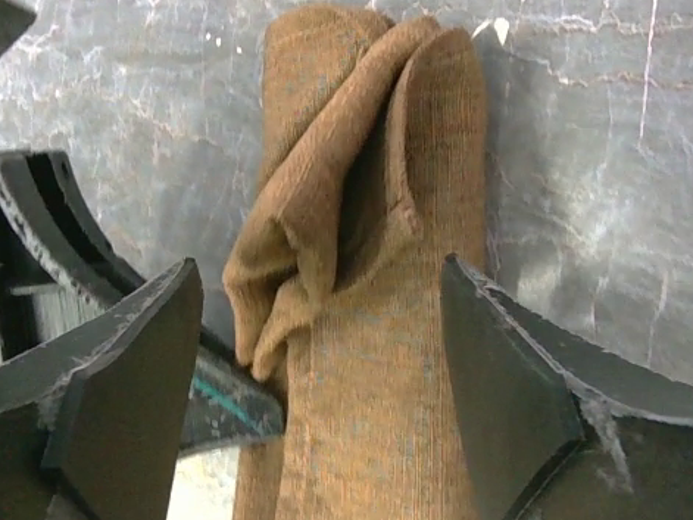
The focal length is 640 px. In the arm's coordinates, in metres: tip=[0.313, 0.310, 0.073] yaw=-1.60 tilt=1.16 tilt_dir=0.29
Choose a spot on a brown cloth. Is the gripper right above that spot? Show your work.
Brown cloth: pixel (370, 196)
Going straight down, the gripper lands at: (404, 281)
Error right in the image ≈ -0.004 m
Error up in the image ≈ 0.024 m
Image right, in the arm's axes = (cos(yaw), sin(yaw)) = (cos(-1.60), sin(-1.60)) = (-0.029, -1.000)
Image up, in the arm's axes = (-sin(yaw), cos(yaw)) = (1.000, -0.029)
Move = error right × image right + error up × image up = -0.004 × (-0.029, -1.000) + 0.024 × (1.000, -0.029) = (0.024, 0.003) m
Goal = tip + move = (0.313, 0.310) + (0.024, 0.003) = (0.337, 0.313) m
Length of the move = √(0.024² + 0.003²) = 0.024 m
Lined up (within 0.02 m)? 0.024 ≥ 0.02, so no
